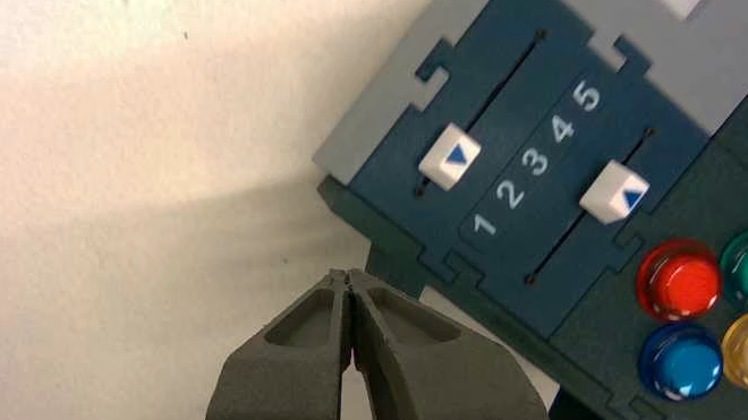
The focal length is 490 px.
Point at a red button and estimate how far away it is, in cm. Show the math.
Pixel: (679, 281)
Endpoints: (666, 240), (687, 317)
Apparent span = sqrt((687 - 666)^2 + (317 - 240)^2) = 80 px
True span ≈ 2.9 cm
Distance from the camera = focal length * true span / apparent span = 490 * 2.9 / 80 = 17.8 cm
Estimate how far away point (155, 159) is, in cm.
25.7
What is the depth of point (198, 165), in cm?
25.9
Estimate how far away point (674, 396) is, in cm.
19.0
